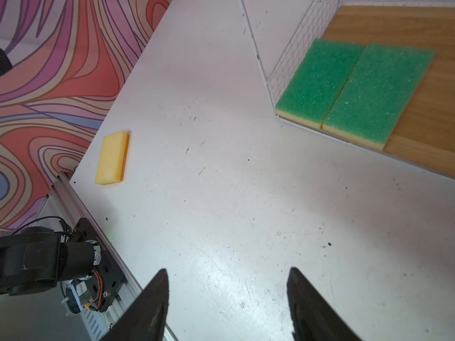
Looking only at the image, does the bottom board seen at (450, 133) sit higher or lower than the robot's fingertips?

In the image, the bottom board seen at (450, 133) appears higher than the robot's fingertips.

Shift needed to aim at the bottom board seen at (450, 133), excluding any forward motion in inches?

Move 9.4 inches right and 1.2 inches up to align with the bottom board seen at (450, 133).

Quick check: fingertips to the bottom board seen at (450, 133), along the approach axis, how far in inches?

5.5 inches ahead.

